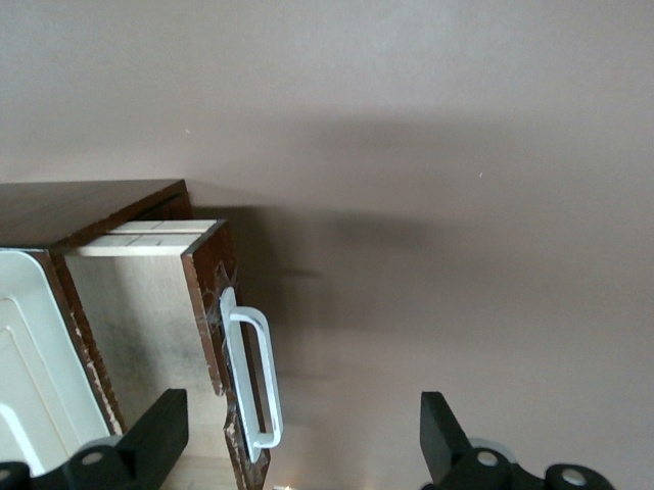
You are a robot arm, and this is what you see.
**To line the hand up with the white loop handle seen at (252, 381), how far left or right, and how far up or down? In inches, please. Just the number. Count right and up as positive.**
-2.7, -5.1

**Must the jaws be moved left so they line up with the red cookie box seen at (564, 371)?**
no red cookie box in view

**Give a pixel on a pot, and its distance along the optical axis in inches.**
no pot in this image

